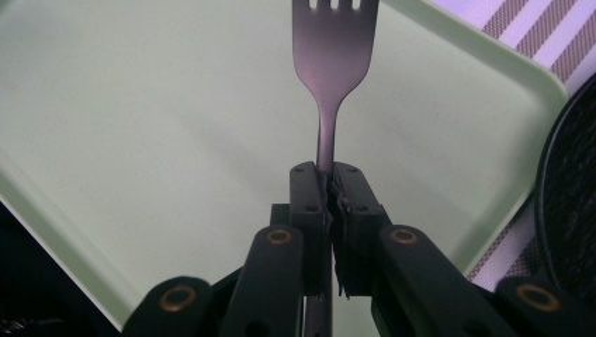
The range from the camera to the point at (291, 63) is 20.5 cm.
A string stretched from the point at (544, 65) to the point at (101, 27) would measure 31.0 cm.
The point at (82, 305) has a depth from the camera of 23.5 cm.
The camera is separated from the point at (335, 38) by 9.0 cm.
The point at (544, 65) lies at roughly 18.2 cm from the camera.
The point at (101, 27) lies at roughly 23.6 cm from the camera.
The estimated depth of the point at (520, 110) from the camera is 17.7 cm.
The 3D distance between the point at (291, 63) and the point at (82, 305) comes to 24.3 cm.
